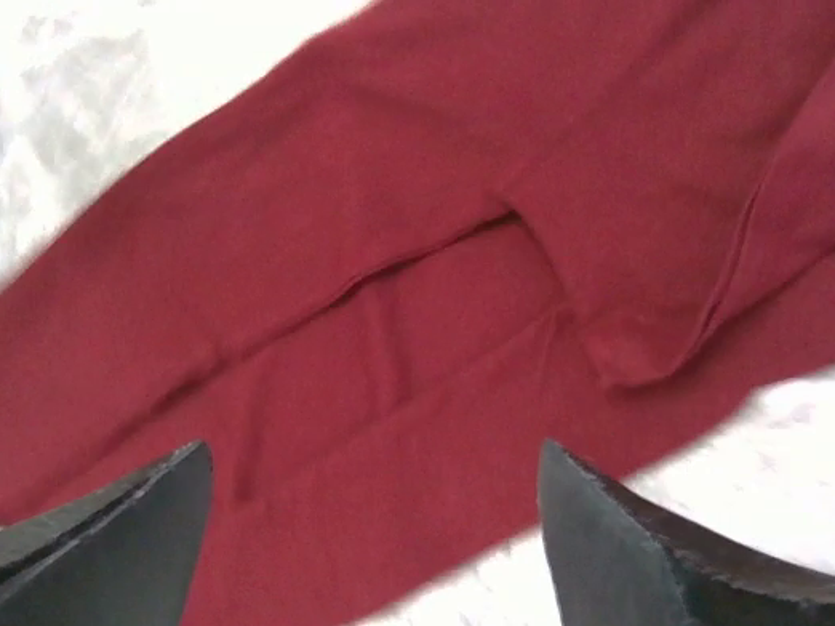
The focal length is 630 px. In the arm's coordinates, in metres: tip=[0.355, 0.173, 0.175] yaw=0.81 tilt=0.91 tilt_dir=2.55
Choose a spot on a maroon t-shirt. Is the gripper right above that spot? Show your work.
Maroon t-shirt: pixel (482, 231)
Where the gripper would land: (456, 426)
Error right in the picture ≈ 0.011 m
Error up in the picture ≈ 0.092 m
Picture right, in the arm's axes = (cos(yaw), sin(yaw)) = (cos(0.81), sin(0.81)) = (0.689, 0.724)
Picture up, in the arm's axes = (-sin(yaw), cos(yaw)) = (-0.724, 0.689)
Move = error right · picture right + error up · picture up = 0.011 · (0.689, 0.724) + 0.092 · (-0.724, 0.689) = (-0.059, 0.071) m
New position = tip + move = (0.355, 0.173) + (-0.059, 0.071) = (0.296, 0.244) m
Length of the move = √((-0.059)² + 0.071²) = 0.092 m
Lined up (within 0.02 m)? 0.092 ≥ 0.02, so no
